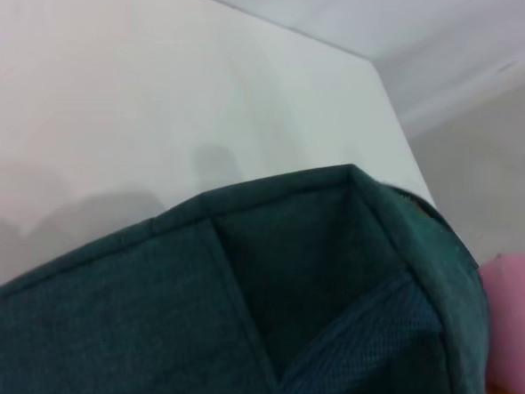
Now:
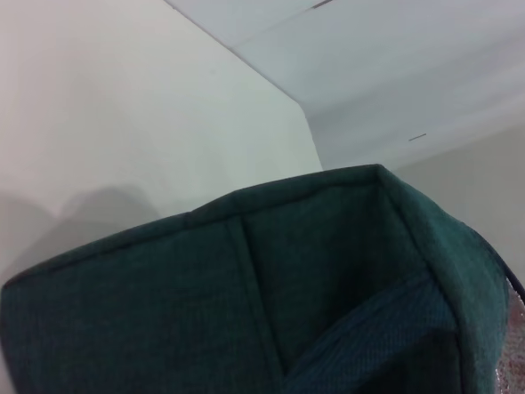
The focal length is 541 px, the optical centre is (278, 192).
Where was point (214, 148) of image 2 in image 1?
[280, 127]
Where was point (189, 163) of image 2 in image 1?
[257, 146]
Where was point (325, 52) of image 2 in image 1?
[383, 11]
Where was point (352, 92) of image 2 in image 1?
[422, 38]
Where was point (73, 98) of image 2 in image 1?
[154, 116]
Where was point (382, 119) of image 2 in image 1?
[462, 56]
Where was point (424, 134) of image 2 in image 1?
[516, 61]
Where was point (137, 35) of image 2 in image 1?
[201, 44]
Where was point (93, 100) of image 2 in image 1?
[170, 114]
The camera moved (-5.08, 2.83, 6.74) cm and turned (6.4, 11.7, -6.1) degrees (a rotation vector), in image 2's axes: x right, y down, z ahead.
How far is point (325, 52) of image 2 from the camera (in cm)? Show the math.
Same point in image 1: (383, 11)
Lens distortion: small
With the camera's turn undone = (383, 11) rotated by (-6.4, -11.7, 6.1) degrees = (284, 85)
Shift in x = 284 - 325 = -41 px
Pixels from centre = 284 - 278 = 6 px
Depth = (focal length × move right - pixels from centre × move ahead) / shift = (541 × (-5.08) - 6 × 6.74) / (-41) = (-2748.28 - 40.44) / (-41) = -2788.72 / (-41) = 68.0 cm
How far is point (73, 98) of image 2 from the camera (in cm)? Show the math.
Same point in image 1: (154, 116)
Lens distortion: small
With the camera's turn undone = (154, 116) rotated by (-6.4, -11.7, 6.1) degrees = (39, 154)
Shift in y = 154 - 98 = 56 px
Pixels from centre = 154 - 192 = -38 px
Depth = (focal length × move down - pixels from centre × move ahead) / shift = (541 × 2.83 - (-38) × 6.74) / 56 = (1531.03 - (-256.12)) / 56 = 1787.15 / 56 = 31.9 cm
